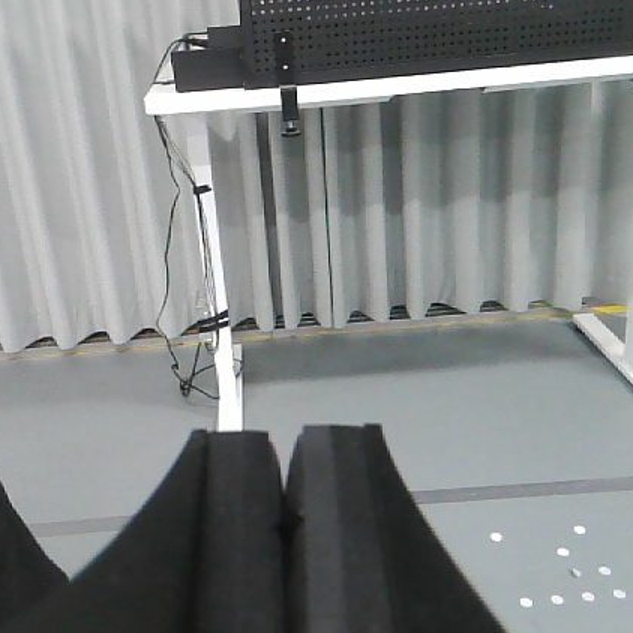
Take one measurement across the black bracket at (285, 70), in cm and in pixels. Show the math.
True span ≈ 17.9 cm
Opposite edges: (282, 31), (292, 136)
Apparent span = √((292 - 282)² + (136 - 31)²) = 105 px
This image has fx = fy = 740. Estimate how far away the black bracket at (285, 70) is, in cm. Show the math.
Distance = focal length · true span / apparent span = 740 · 17.9 / 105 = 126.2 cm
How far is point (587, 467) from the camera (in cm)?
159.2
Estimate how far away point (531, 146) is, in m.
2.091
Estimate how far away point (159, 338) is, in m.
2.291
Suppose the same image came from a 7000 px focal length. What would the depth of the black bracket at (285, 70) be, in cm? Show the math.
Distance = focal length · true span / apparent span = 7000 · 17.9 / 105 = 1193.3 cm
